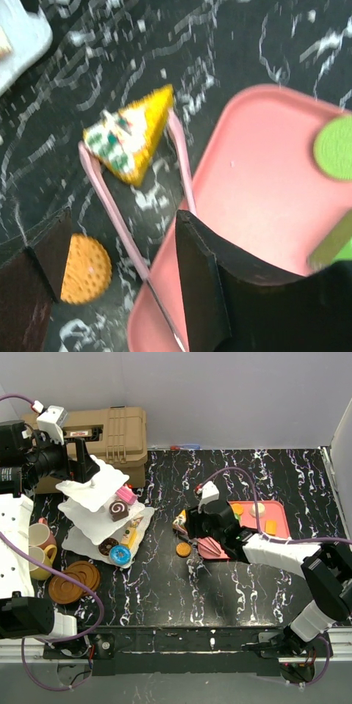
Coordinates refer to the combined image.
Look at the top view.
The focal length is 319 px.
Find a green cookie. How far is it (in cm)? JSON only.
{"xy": [350, 146], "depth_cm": 21.3}
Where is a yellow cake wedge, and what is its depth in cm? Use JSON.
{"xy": [130, 143], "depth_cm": 21.0}
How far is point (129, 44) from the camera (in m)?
0.27
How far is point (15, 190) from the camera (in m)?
0.25
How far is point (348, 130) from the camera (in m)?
0.21
